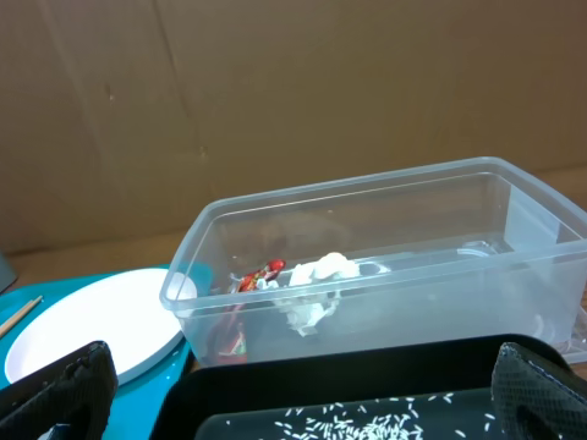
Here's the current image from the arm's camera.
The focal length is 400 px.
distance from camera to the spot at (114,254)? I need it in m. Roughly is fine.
0.62
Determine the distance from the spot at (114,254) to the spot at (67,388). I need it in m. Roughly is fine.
0.59
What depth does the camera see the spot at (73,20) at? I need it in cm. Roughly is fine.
52
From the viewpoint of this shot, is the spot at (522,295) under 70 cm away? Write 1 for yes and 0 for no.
1
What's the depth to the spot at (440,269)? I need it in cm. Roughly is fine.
27
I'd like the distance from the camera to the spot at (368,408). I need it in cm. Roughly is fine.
29
